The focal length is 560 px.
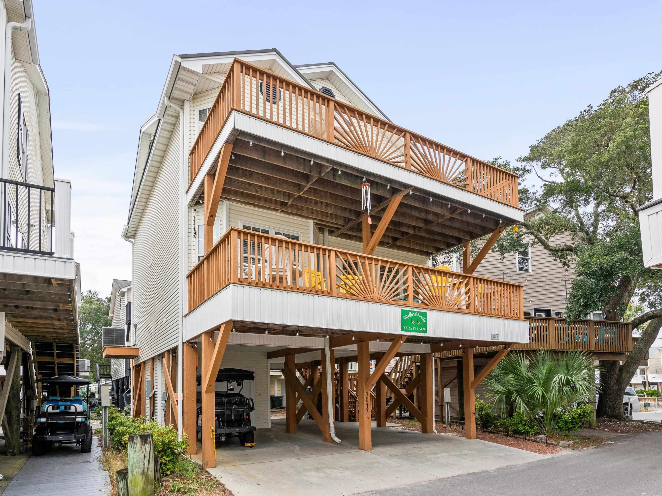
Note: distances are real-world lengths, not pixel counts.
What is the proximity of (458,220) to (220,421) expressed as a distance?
848 centimetres

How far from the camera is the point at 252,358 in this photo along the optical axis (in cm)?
1772

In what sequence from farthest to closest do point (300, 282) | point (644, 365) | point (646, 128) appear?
point (644, 365)
point (646, 128)
point (300, 282)

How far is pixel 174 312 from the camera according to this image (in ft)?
47.4

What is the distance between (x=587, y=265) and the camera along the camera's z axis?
18.5 m

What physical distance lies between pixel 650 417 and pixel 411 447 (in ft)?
63.8

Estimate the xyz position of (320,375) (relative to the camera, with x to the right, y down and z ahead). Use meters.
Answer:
(-0.28, 3.57, 15.75)

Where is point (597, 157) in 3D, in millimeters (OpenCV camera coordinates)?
(9215, -3118, 19555)

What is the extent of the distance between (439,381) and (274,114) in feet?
40.9

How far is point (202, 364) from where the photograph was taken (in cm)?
1160

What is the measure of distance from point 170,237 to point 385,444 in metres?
8.00

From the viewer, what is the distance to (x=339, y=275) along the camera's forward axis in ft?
38.7

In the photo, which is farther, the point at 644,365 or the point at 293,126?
the point at 644,365

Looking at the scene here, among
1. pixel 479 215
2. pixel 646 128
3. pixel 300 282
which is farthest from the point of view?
pixel 646 128

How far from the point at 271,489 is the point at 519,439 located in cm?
886

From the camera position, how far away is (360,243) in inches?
705

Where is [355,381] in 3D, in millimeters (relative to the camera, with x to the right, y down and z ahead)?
(1023, 5569, 23552)

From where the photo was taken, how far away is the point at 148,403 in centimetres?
1912

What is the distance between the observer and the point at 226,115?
11054mm

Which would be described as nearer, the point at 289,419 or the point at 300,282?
the point at 300,282

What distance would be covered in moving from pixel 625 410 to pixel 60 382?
22475mm

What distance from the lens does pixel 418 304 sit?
12.8m

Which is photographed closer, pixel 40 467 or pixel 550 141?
pixel 40 467
